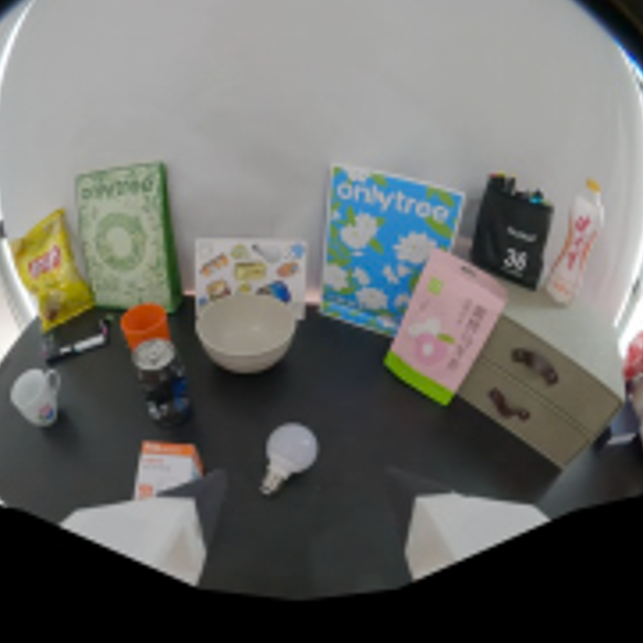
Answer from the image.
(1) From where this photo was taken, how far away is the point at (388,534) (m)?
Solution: 0.284m
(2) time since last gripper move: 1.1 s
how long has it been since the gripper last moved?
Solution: 1.1 seconds
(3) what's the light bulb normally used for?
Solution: it's screwed into a lamp or fixture to give light.
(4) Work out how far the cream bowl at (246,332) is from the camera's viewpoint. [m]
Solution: 0.521m
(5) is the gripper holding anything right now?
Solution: no, it's empty
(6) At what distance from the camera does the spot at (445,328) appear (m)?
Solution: 0.424m
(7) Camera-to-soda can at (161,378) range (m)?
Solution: 0.319m
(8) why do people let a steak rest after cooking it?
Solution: resting helps the meat hold on to its juices when it's cut.
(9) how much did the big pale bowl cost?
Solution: can't tell from the photo
